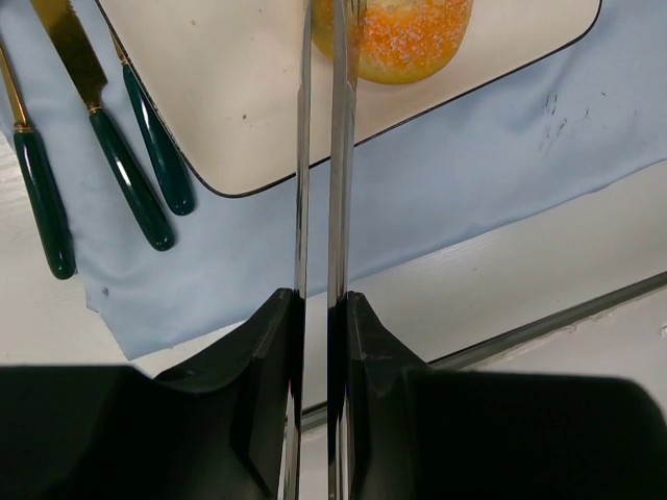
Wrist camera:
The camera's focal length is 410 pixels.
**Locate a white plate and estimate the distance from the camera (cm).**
(251,94), 22.1 centimeters

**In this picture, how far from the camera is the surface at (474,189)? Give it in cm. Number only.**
26.9

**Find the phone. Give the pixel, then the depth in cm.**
not in view

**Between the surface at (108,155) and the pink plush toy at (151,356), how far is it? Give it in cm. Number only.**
not found

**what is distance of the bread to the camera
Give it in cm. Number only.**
19.1

